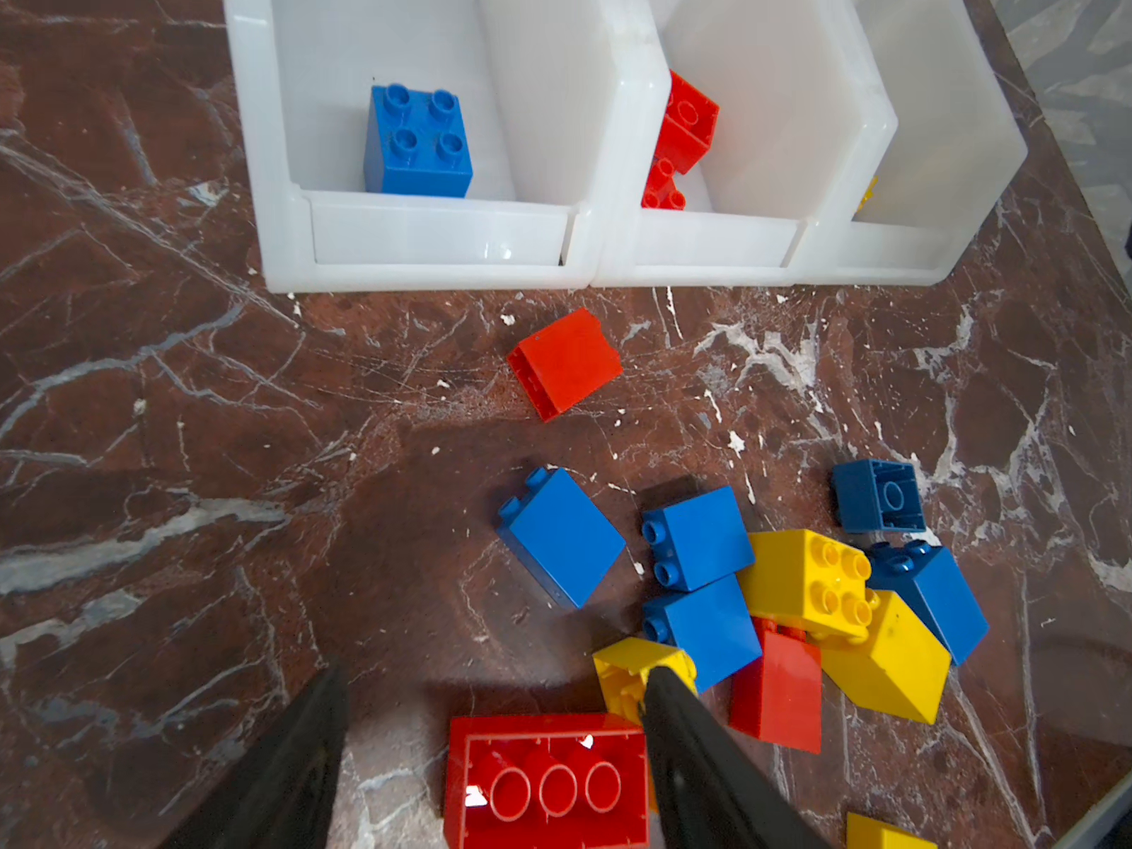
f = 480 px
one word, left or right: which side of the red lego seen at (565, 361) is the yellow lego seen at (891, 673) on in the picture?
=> Right.
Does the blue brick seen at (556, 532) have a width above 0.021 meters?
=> Yes.
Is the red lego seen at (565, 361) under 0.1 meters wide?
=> Yes.
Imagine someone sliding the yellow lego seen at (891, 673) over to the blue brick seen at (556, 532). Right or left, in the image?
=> Left.
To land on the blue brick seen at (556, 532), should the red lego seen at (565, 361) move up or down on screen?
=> Down.
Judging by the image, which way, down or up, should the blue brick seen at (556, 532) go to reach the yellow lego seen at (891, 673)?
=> Down.
